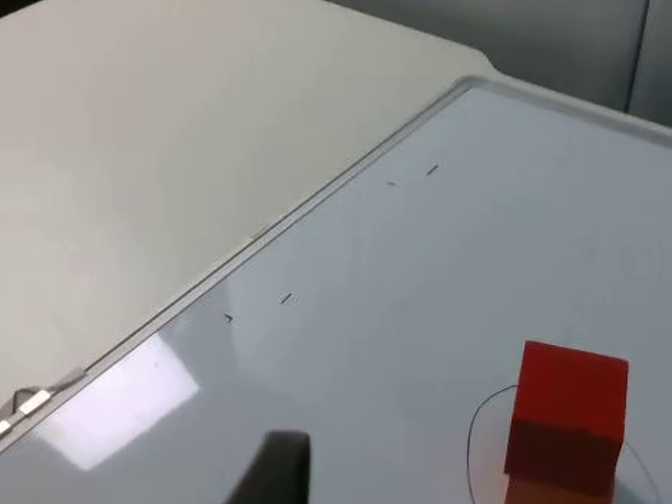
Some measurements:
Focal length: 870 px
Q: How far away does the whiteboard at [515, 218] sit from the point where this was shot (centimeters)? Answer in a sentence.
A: Looking through the camera, the whiteboard at [515, 218] is about 66.5 centimeters away.
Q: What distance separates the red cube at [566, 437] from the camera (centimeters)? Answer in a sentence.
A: The estimated depth of the red cube at [566, 437] from the camera is 40.2 centimeters.
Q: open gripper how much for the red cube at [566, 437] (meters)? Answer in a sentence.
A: The true width of the red cube at [566, 437] is 0.048 meters.
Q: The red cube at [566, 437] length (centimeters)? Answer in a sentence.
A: From one end to the other, the red cube at [566, 437] is roughly 6.7 centimeters.
